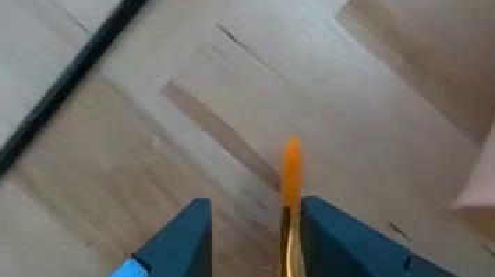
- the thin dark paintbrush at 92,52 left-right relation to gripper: Left
